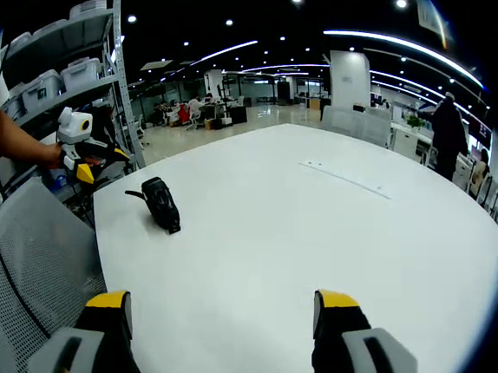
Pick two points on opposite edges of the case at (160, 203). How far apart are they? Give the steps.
True size ≈ 10.3 cm
Edge pixels: (141, 184), (180, 222)
Size in pixels = √((180 − 141)² + (222 − 184)²) = 54 px
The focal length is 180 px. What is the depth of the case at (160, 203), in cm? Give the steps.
Distance = focal length × true size ÷ size in pixels = 180 × 10.3 ÷ 54 = 34.3 cm
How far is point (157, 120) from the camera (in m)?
5.445
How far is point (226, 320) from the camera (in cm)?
18.6
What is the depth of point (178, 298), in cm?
21.6
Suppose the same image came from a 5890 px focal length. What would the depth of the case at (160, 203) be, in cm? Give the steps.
Distance = focal length × true size ÷ size in pixels = 5890 × 10.3 ÷ 54 = 1123.5 cm
